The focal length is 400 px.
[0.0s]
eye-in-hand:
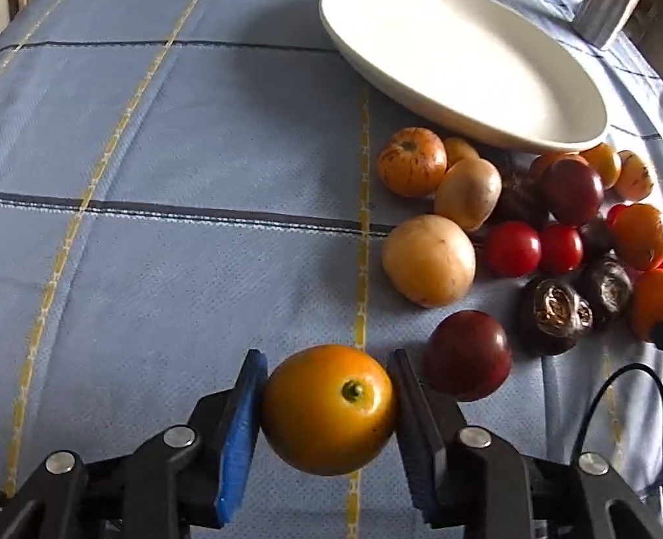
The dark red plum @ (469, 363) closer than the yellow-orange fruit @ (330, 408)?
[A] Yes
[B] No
[B] No
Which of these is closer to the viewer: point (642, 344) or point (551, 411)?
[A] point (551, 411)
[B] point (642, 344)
[A] point (551, 411)
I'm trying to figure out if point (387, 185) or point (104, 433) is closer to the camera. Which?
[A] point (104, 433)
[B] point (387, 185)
[A] point (104, 433)
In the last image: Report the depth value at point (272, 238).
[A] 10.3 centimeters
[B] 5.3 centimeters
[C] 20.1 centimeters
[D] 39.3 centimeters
[C] 20.1 centimeters
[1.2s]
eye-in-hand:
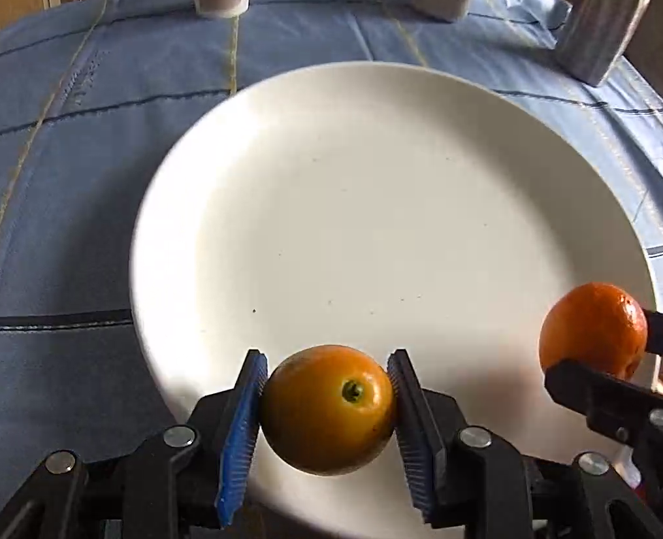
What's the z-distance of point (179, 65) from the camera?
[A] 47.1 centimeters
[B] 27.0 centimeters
[B] 27.0 centimeters
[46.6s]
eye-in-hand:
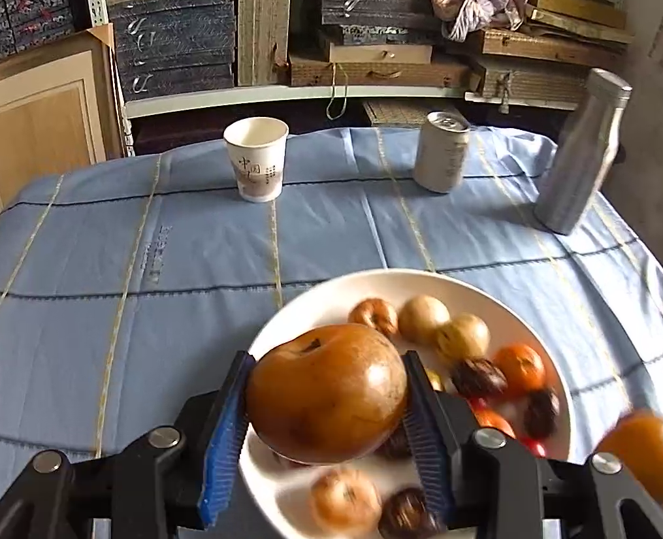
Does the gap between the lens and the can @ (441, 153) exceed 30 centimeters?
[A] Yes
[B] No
[A] Yes
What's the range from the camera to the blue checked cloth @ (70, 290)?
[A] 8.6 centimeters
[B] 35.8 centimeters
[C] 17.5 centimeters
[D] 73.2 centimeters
[B] 35.8 centimeters
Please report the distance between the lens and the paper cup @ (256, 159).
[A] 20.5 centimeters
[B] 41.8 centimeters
[B] 41.8 centimeters
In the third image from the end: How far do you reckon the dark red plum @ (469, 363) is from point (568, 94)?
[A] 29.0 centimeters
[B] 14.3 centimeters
[A] 29.0 centimeters
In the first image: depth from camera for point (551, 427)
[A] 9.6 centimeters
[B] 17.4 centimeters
[B] 17.4 centimeters
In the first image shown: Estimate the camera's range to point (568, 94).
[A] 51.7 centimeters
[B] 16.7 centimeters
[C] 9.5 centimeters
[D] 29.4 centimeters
[D] 29.4 centimeters
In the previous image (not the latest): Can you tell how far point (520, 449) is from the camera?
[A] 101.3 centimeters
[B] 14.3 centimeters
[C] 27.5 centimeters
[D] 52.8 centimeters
[B] 14.3 centimeters
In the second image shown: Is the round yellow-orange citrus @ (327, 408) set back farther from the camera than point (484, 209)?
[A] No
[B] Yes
[A] No
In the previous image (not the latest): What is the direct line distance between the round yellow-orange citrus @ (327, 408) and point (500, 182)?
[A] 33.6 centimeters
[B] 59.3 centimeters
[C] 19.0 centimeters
[C] 19.0 centimeters
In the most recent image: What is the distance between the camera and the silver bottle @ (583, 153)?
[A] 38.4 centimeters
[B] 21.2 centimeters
[A] 38.4 centimeters
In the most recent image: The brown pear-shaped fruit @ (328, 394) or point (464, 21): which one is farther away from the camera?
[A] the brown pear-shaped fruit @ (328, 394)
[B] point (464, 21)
[B] point (464, 21)
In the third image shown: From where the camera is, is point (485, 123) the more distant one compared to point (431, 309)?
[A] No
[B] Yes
[B] Yes
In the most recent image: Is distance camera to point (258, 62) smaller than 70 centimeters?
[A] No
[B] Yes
[A] No
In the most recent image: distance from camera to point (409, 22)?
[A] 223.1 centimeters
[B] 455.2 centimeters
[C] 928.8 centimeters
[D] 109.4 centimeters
[D] 109.4 centimeters
